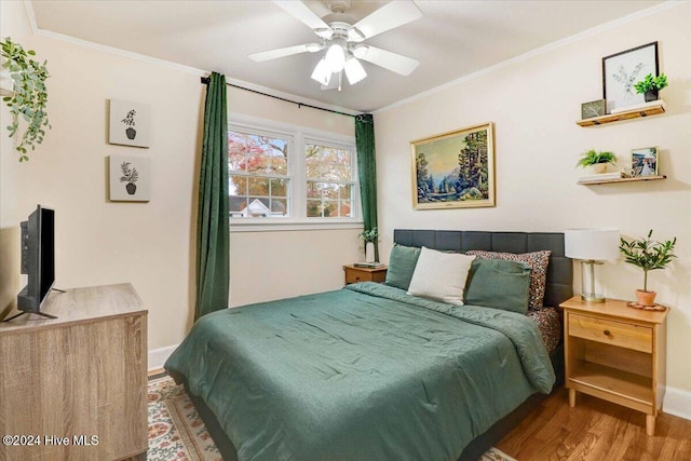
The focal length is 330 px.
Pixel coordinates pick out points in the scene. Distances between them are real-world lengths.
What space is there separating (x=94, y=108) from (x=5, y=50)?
1.38 m

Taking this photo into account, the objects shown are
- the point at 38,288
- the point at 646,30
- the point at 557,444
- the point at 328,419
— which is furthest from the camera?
the point at 646,30

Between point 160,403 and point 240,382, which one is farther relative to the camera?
point 160,403

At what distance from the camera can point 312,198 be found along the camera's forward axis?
398 centimetres

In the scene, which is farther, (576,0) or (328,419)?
(576,0)

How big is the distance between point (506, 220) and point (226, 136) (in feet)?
8.95

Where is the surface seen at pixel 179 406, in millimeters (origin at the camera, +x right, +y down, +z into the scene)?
(-1119, 1188, 2244)

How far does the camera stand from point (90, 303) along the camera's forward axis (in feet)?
5.53

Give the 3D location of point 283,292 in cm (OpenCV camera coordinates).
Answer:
(-68, 68, 366)

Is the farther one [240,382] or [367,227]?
[367,227]

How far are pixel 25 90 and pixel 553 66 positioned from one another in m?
3.45

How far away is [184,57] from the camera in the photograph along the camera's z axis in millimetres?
2859

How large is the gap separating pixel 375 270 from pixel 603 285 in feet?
6.65

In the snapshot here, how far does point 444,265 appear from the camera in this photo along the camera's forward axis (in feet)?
8.92

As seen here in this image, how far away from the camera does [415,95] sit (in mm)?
3762

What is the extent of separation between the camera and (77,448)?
1.43 metres

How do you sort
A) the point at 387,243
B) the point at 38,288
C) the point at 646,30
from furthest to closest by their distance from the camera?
the point at 387,243, the point at 646,30, the point at 38,288

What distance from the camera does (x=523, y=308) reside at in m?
2.38

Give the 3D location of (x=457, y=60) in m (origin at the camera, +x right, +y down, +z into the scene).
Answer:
(0.99, -1.50, 2.95)

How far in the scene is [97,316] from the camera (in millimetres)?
1469

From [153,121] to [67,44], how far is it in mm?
745

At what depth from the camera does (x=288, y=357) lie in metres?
1.63

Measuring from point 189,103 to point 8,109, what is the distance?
4.91 feet
